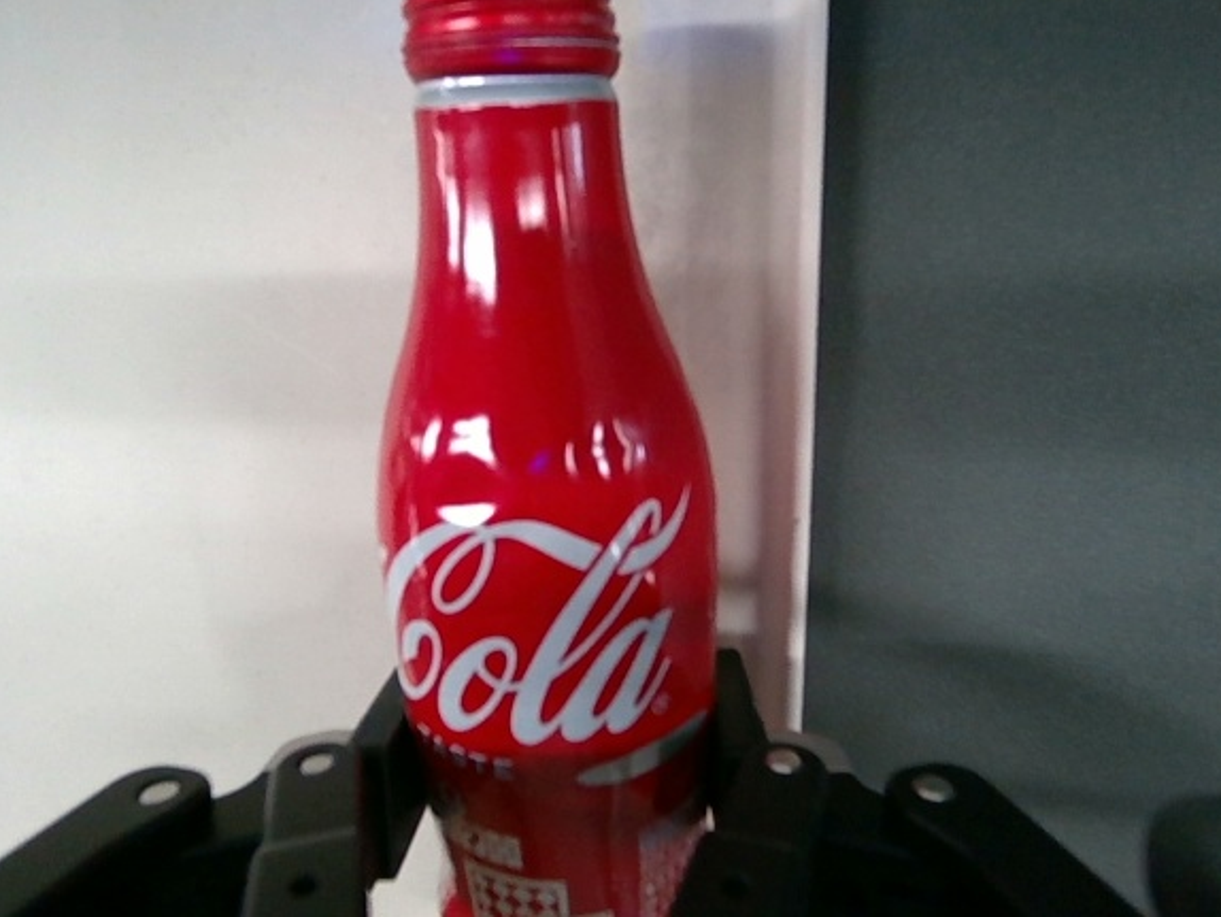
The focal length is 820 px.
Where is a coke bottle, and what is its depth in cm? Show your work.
Position in the image: (541, 513)
Edge pixels: (388, 411), (696, 411)
Apparent size = 696 - 388 = 308 px
Actual size ≈ 3.9 cm
Depth = focal length · actual size / apparent size = 820 · 3.9 / 308 = 10.4 cm
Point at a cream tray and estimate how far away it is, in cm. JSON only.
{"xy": [158, 322], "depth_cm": 18.7}
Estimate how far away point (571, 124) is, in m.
0.09
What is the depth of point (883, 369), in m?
0.15
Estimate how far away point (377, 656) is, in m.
0.19
